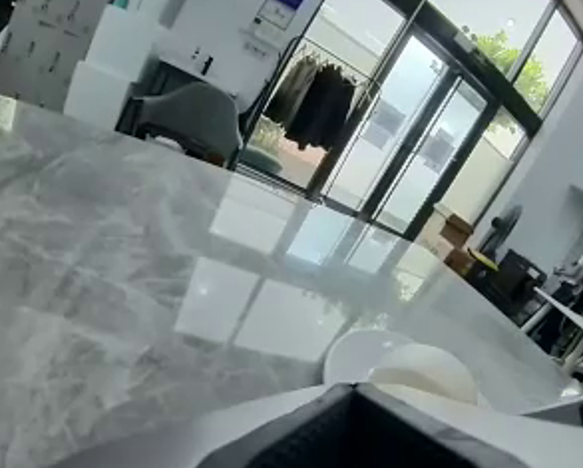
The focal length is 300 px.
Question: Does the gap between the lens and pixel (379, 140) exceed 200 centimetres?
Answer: yes

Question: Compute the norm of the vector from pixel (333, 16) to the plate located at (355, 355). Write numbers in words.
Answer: three hundred forty-three centimetres

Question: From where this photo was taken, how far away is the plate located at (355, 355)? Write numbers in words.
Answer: twenty-three centimetres

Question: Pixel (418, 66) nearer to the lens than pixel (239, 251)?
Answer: no

